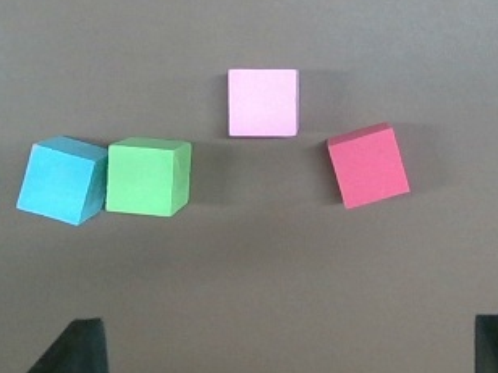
> If you stuck a marker halfway between the light blue cube at [65, 175] and the green block at [147, 168], which side of the marker would the light blue cube at [65, 175] be on, left or right?
Left.
> If I'm looking into the lens and want the pink block at [364, 155] moved next to the light blue cube at [65, 175], do I move it to my right or left?
Right.
> If a sideways scanning beam hits the pink block at [364, 155] after the green block at [147, 168], is it travelling toward the left or right?
Right.
